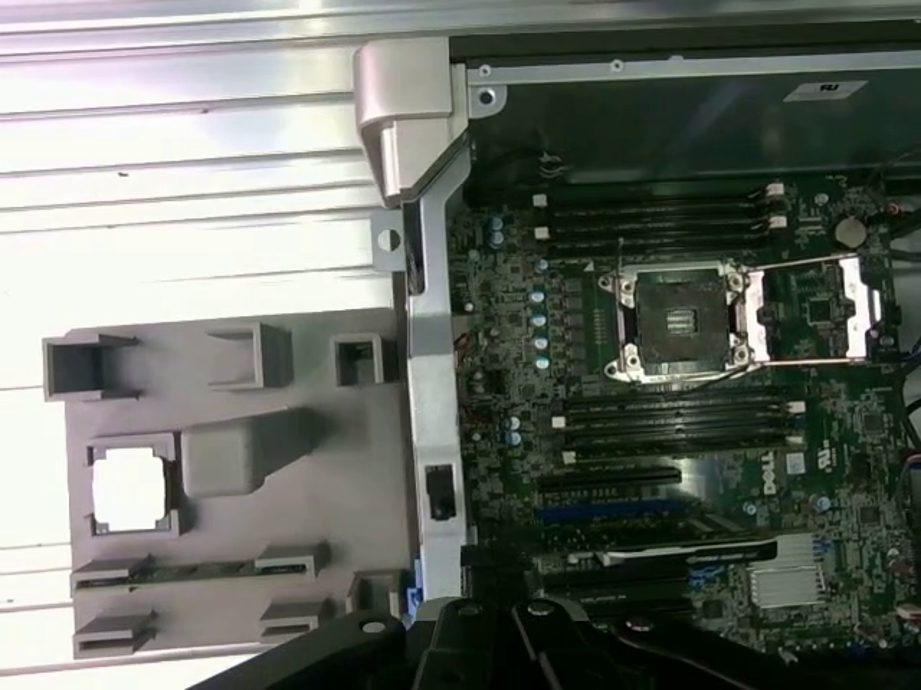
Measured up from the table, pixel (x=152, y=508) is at 0.015 meters.
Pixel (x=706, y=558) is 0.080 meters above the table.
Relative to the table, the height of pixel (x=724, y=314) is 0.017 meters.
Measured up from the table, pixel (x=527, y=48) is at 0.167 meters.
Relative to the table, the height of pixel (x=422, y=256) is 0.150 meters.
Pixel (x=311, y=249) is 0.000 meters above the table.
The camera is 0.371 meters above the table.
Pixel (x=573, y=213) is 0.017 meters above the table.
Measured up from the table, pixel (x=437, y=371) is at 0.165 meters.
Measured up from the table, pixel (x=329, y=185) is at 0.000 meters.
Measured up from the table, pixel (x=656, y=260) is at 0.015 meters.
